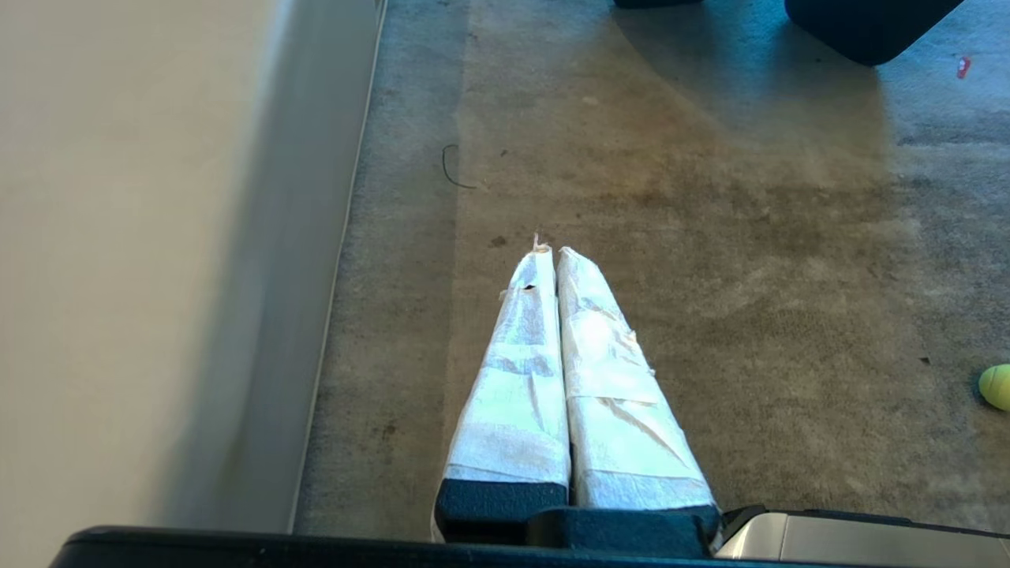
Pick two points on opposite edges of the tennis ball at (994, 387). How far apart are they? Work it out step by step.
True span ≈ 5.6 cm
Endpoints: (994, 366), (994, 405)
Span in pixels = 405 - 366 = 39 px
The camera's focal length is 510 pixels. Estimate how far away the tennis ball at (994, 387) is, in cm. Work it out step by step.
Depth = focal length * true span / span in pixels = 510 * 5.6 / 39 = 73.2 cm
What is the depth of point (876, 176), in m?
0.912
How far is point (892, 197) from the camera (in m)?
0.894
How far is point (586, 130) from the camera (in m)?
0.929
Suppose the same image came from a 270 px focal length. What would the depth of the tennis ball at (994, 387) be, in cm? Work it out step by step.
Depth = focal length * true span / span in pixels = 270 * 5.6 / 39 = 38.8 cm
